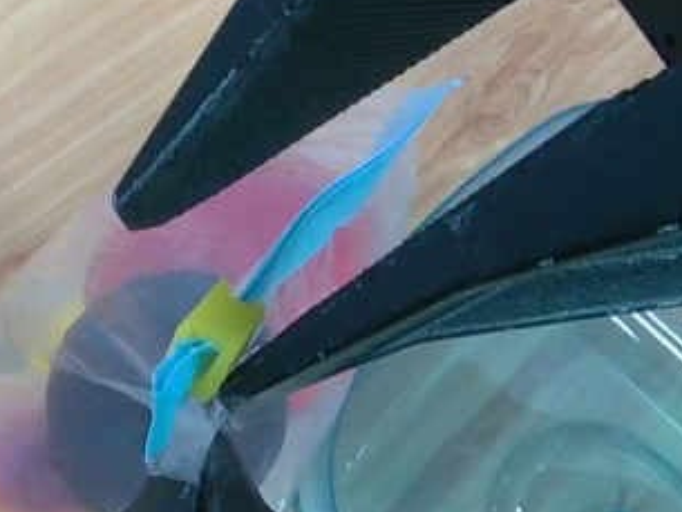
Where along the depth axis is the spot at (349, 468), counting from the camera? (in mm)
336 mm.
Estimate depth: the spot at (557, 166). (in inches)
3.4 in.
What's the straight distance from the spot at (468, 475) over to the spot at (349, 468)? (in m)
0.050 m.
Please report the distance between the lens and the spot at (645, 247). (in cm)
9.0 cm.
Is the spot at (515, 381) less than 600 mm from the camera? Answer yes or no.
Yes.
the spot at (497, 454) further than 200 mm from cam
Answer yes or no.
Yes.
